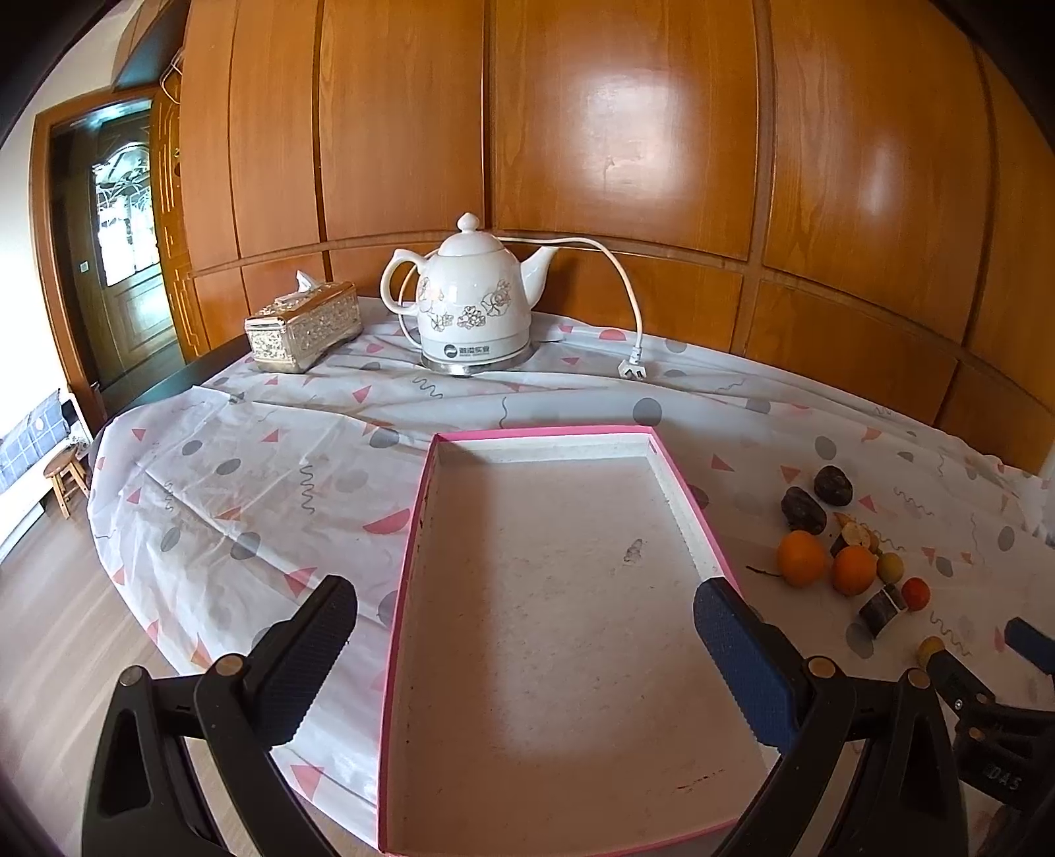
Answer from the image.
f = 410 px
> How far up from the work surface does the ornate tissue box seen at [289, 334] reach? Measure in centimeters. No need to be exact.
9 centimeters.
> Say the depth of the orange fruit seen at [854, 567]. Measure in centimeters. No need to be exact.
21 centimeters.
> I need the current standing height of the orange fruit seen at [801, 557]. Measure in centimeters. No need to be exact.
2 centimeters.
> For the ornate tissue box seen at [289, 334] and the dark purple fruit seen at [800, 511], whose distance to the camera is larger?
The ornate tissue box.
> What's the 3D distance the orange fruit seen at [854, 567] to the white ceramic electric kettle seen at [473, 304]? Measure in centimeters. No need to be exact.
46 centimeters.
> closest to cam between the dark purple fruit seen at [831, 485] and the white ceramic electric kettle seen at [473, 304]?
The dark purple fruit.
